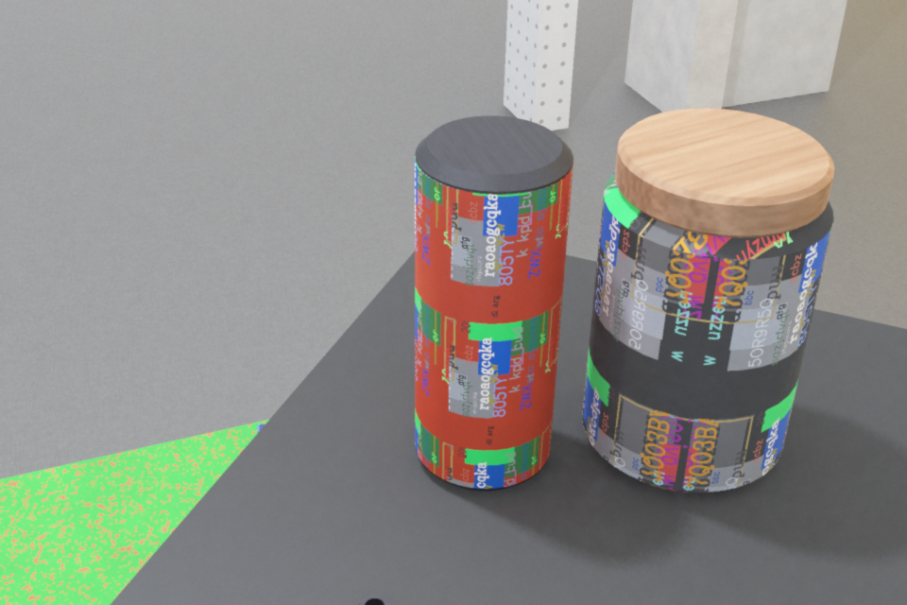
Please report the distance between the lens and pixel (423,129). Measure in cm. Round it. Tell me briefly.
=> Estimated at 295 cm.
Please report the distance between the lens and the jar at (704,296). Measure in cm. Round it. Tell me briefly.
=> Estimated at 39 cm.
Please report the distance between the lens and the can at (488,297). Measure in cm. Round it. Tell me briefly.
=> Estimated at 39 cm.
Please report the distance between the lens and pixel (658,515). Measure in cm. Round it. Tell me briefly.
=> Estimated at 44 cm.
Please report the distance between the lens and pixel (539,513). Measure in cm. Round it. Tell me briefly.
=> Estimated at 44 cm.
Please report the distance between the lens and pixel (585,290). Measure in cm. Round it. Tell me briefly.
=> Estimated at 56 cm.
